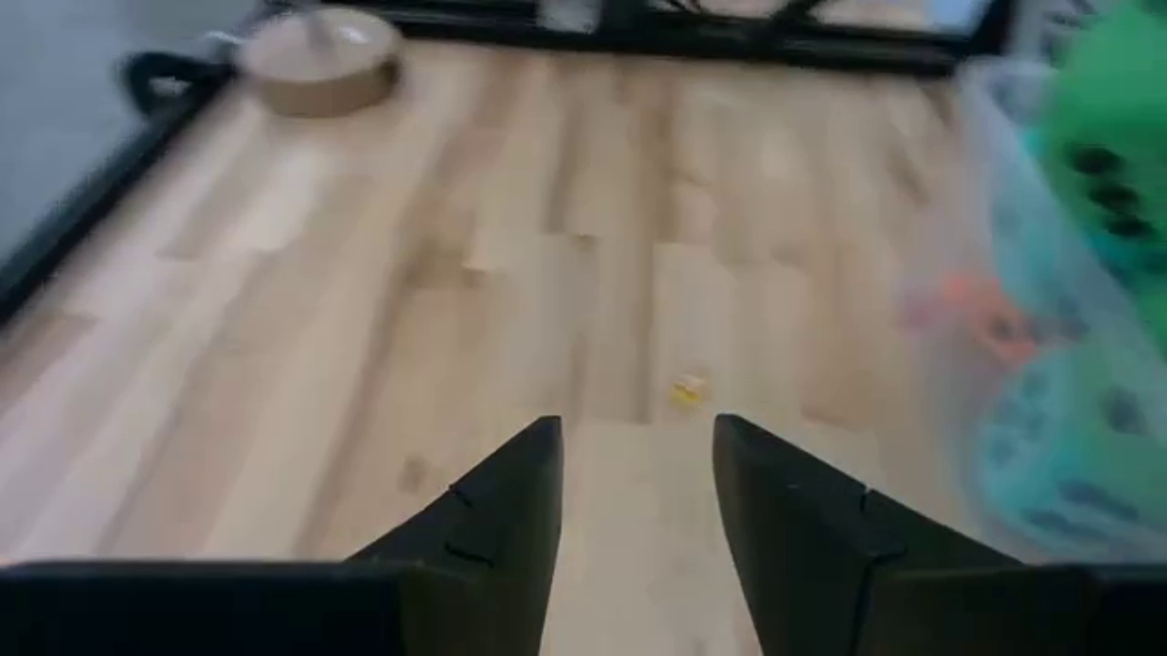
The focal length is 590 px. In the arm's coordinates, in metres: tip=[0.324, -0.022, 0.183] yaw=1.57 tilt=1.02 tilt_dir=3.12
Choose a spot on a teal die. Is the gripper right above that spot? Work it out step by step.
Teal die: at (1071, 452)
Going straight down, the gripper lands at: (597, 653)
Gap right in the image ≈ 0.201 m
Gap up in the image ≈ 0.064 m
Image right, in the arm's axes = (cos(yaw), sin(yaw)) = (cos(1.57), sin(1.57)) = (0.001, 1.000)
Image up, in the arm's axes = (-sin(yaw), cos(yaw)) = (-1.000, 0.001)
Move = gap right × image right + gap up × image up = 0.201 × (0.001, 1.000) + 0.064 × (-1.000, 0.001) = (-0.064, 0.201) m
Goal = tip + move = (0.324, -0.022) + (-0.064, 0.201) = (0.260, 0.179) m
Length of the move = √((-0.064)² + 0.201²) = 0.211 m
Lined up (within 0.02 m)? 0.211 ≥ 0.02, so no
